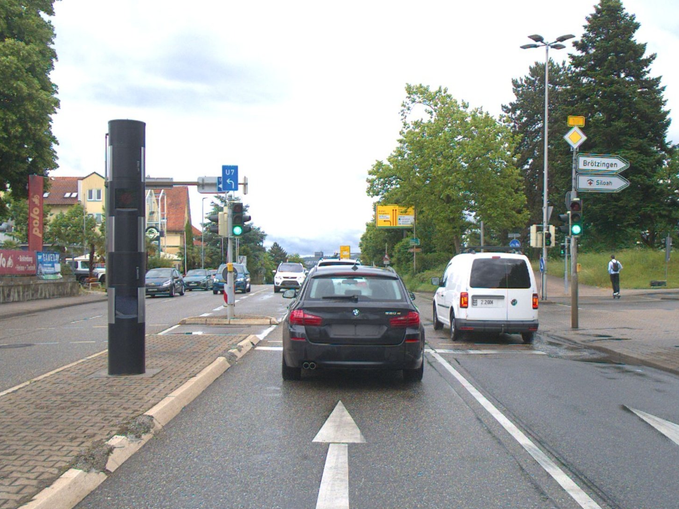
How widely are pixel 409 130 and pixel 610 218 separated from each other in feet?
52.5

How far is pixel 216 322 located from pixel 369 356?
1088 cm

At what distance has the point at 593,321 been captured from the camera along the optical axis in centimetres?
1920

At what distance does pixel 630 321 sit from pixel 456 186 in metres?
31.4

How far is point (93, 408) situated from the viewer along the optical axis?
725cm

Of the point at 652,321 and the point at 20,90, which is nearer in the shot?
the point at 652,321

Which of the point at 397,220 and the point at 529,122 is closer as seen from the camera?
the point at 397,220

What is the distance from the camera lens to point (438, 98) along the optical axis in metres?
52.1

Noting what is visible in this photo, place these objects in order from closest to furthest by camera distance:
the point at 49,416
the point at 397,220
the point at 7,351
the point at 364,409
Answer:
the point at 49,416 → the point at 364,409 → the point at 7,351 → the point at 397,220

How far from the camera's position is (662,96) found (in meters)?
55.9

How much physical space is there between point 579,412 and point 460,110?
153ft

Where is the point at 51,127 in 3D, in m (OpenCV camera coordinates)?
(-14.60, -6.17, 38.53)

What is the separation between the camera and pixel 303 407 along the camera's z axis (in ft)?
27.1

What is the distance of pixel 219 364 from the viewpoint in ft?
34.2

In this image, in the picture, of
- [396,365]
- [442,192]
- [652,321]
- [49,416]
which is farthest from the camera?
[442,192]

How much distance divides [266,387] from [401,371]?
5.68ft

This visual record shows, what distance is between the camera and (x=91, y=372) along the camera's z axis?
9609mm

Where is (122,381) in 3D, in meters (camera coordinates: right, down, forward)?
(-2.54, 1.41, 8.87)

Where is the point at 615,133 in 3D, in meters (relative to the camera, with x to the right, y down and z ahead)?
(20.37, -8.53, 55.17)

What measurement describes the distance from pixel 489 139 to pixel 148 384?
154ft

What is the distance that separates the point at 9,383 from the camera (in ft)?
31.8

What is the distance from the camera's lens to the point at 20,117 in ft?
112

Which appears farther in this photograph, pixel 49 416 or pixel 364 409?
pixel 364 409
